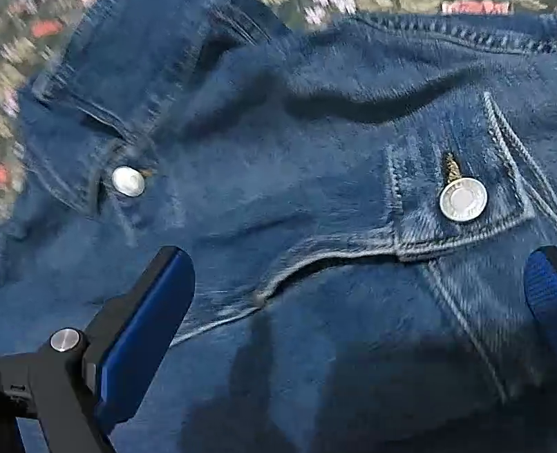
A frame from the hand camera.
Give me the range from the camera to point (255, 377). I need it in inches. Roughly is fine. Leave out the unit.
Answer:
6
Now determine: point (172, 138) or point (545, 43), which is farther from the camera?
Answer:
point (172, 138)
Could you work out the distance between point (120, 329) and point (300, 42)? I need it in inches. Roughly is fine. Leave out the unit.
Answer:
6
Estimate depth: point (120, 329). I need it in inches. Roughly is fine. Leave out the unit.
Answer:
3
